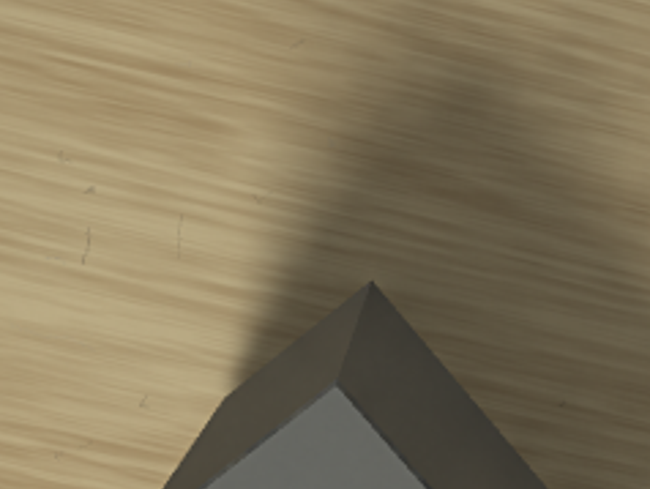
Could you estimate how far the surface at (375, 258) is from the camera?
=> Depth: 230 mm.
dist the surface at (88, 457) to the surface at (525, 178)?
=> roughly 146 mm
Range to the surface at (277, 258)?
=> Somewhere near 234 mm.
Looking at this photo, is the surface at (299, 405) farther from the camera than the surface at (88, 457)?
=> No.
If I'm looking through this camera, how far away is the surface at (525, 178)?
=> Its depth is about 220 mm.
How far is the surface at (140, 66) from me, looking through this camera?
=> Around 228 mm.
